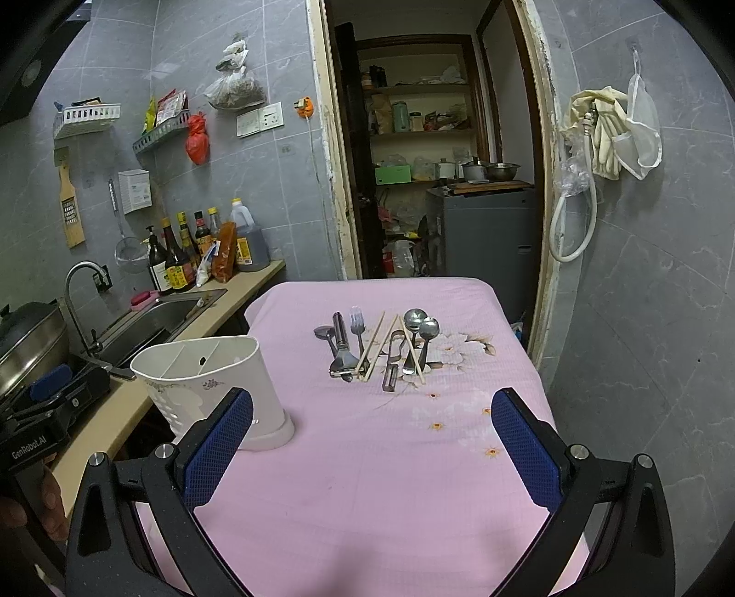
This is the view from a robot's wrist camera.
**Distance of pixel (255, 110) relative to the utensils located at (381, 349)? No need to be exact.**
34in

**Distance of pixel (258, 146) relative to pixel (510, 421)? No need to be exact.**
40in

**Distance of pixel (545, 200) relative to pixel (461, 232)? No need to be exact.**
18in

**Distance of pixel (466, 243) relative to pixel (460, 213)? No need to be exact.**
6in

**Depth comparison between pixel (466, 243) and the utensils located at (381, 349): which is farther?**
pixel (466, 243)

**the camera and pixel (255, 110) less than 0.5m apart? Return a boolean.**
false

